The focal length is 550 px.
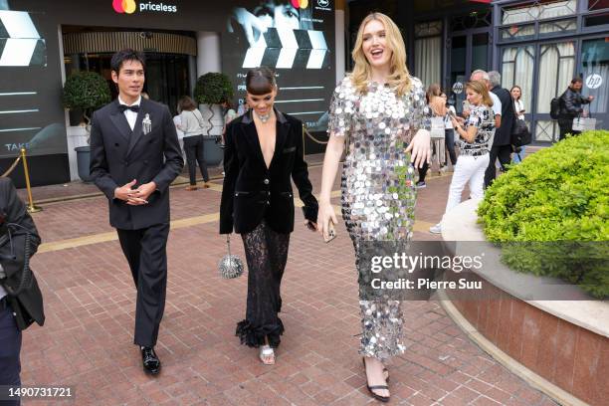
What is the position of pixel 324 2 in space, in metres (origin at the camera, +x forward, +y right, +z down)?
(15.66, 0.59, -5.76)

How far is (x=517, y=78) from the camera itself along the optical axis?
16.0 meters

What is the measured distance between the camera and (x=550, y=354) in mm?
3266

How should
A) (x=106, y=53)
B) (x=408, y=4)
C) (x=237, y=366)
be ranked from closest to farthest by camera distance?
(x=237, y=366)
(x=106, y=53)
(x=408, y=4)

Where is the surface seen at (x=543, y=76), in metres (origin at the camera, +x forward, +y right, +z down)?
(15.45, 6.78, -3.59)

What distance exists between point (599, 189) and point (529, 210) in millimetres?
463

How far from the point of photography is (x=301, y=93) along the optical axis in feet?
51.0

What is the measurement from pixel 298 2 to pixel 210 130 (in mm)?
4299

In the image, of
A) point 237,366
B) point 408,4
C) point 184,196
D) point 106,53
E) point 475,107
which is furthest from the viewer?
point 408,4

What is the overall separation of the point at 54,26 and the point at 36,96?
5.07 ft

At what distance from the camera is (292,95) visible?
15.3 m

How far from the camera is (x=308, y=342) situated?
400cm

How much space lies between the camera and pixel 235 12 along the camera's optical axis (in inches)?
557

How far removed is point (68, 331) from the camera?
14.2 feet

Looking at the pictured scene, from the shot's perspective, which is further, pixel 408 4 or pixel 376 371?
pixel 408 4

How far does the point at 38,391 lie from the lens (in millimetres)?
3434

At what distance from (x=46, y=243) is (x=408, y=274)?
5433mm

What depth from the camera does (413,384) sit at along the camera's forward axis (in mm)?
3387

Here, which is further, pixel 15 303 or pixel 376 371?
pixel 376 371

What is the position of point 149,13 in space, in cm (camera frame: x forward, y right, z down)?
(1283, -364, -446)

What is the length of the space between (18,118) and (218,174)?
4380 mm

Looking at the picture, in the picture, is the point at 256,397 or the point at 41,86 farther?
the point at 41,86

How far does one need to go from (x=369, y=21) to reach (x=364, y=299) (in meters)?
1.61
